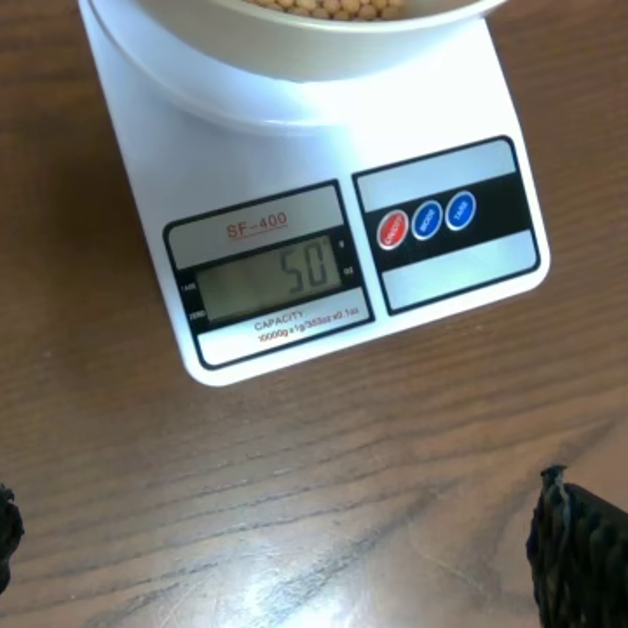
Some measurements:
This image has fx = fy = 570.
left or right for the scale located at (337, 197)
right
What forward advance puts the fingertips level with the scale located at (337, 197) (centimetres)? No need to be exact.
14
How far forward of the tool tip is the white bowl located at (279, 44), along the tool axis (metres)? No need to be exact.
0.08
